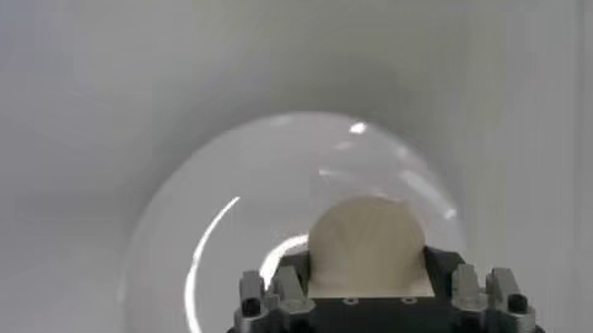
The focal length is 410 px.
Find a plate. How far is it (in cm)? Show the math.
Position in the image: (232, 187)
Opposite edges: (127, 309), (418, 154)
Size in pixels = √((418 − 127)² + (309 − 154)²) = 330 px
True size ≈ 28.2 cm
Distance from the camera = focal length × true size / size in pixels = 410 × 28.2 / 330 = 35.0 cm
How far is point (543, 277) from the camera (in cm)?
46.0
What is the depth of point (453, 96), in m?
0.43
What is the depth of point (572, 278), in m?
0.47
